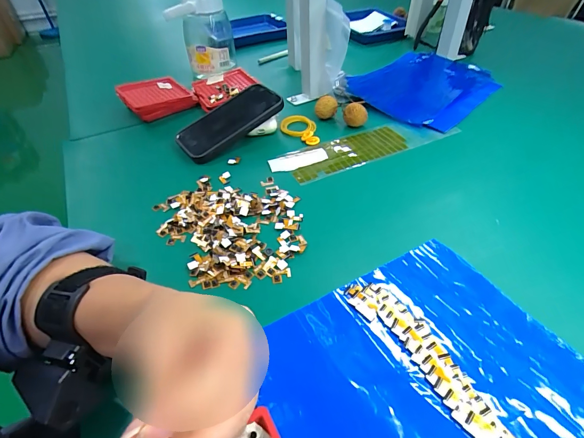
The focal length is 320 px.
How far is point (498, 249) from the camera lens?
334 millimetres

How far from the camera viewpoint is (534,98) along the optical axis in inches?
23.25

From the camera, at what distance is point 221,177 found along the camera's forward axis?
16.41 inches

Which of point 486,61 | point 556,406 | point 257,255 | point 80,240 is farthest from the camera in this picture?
point 486,61

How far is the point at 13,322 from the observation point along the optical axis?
224 millimetres

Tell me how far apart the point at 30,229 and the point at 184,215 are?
0.14 m

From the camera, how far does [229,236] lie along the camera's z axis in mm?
337

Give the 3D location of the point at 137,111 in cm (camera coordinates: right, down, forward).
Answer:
(-24.0, -16.6, 50.2)

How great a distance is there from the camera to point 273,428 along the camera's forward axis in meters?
0.22

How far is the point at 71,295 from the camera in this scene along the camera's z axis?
218mm

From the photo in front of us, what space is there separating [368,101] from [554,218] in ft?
1.02

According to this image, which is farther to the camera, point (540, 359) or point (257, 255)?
point (257, 255)

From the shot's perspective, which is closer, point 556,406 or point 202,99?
point 556,406

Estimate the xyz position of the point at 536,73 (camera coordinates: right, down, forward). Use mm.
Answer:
(520, -310, 689)

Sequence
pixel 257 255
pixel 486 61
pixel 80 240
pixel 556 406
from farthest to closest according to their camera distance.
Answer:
pixel 486 61
pixel 257 255
pixel 80 240
pixel 556 406

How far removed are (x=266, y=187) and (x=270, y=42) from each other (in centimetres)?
55.7

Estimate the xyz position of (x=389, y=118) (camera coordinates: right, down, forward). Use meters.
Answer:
(0.158, -0.163, 0.526)

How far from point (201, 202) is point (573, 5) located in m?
2.64

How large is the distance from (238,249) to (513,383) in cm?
24.9

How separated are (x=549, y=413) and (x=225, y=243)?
0.29 meters

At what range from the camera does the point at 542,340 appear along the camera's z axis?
25.6 cm

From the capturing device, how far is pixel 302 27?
54.2 centimetres

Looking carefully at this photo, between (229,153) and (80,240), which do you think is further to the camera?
(229,153)
